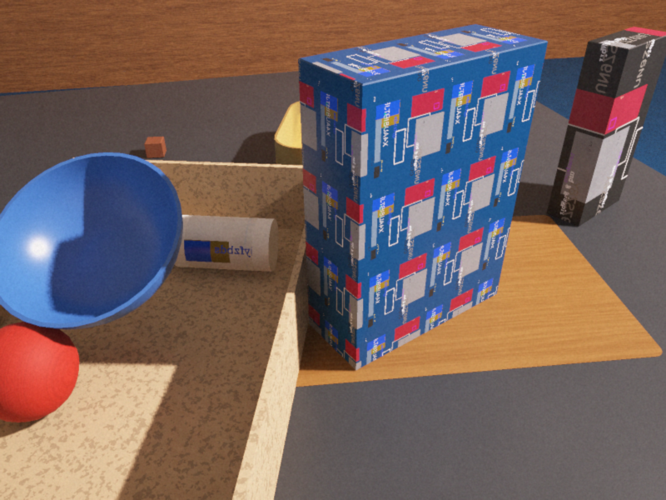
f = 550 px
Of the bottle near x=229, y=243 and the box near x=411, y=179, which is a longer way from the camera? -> bottle
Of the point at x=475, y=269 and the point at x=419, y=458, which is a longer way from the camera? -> point at x=475, y=269
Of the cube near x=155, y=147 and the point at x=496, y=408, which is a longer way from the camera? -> cube near x=155, y=147
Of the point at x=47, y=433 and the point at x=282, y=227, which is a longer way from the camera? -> point at x=282, y=227
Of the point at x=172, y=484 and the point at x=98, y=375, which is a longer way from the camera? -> point at x=98, y=375
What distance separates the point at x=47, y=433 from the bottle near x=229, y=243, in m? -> 0.203
